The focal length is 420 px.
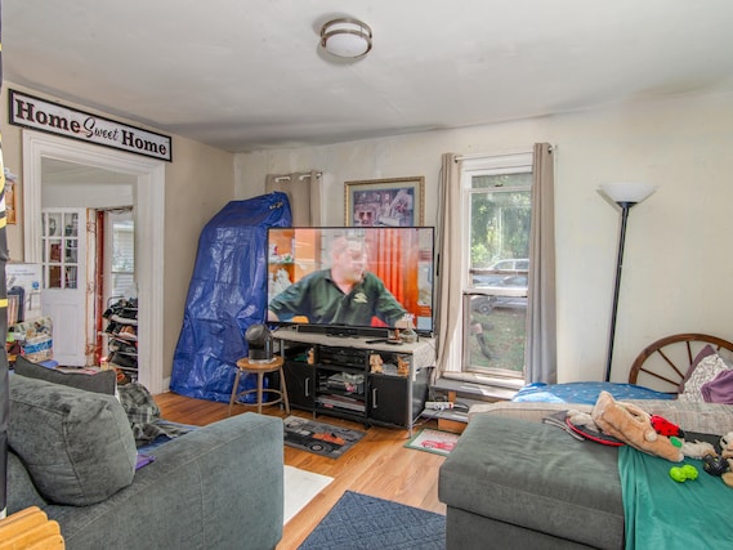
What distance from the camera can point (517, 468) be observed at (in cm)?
165

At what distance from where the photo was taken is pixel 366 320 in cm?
349

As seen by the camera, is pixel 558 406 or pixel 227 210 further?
pixel 227 210

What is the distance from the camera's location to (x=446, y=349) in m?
3.53

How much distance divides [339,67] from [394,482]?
246cm

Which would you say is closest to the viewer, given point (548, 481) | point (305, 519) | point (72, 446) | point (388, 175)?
point (72, 446)

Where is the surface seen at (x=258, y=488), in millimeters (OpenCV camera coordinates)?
(-411, 815, 1624)

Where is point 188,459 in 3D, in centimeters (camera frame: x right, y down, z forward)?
(-57, 60, 138)

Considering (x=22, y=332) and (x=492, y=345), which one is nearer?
(x=22, y=332)

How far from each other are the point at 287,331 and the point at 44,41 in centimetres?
247

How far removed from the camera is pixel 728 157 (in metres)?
2.70

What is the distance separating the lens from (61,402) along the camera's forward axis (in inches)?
44.5

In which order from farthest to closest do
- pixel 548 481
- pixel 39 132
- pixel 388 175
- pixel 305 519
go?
pixel 388 175 → pixel 39 132 → pixel 305 519 → pixel 548 481

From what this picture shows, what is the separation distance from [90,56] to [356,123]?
1816mm

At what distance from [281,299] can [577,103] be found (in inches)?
109

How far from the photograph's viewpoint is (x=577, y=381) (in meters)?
3.09

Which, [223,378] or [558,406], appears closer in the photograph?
[558,406]

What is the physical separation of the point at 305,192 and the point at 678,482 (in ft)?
11.4

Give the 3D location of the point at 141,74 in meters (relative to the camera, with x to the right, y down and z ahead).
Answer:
(-1.39, -1.24, 2.64)

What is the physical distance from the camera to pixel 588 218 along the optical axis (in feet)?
10.2

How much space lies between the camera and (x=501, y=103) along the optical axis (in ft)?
9.85

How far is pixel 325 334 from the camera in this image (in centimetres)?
356

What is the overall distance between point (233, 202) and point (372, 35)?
8.68 feet
